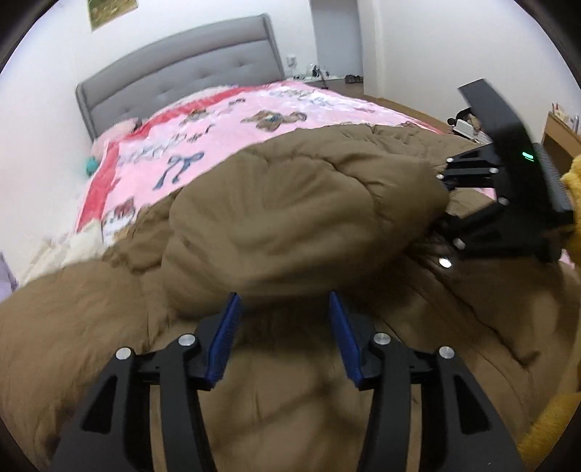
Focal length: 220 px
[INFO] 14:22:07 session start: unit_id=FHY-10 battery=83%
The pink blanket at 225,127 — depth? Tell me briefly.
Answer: That's 69.3 cm.
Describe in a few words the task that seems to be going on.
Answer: Handling or folding a puffy brown item
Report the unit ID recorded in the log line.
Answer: The unit ID is FHY-10.
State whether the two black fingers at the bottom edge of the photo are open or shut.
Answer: Open, with a gap between them
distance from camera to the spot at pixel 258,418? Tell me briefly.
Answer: Close to 11.9 cm.
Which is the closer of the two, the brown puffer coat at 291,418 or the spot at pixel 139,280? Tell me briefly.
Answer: The brown puffer coat at 291,418 is closer to the camera.
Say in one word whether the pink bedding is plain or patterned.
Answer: Patterned
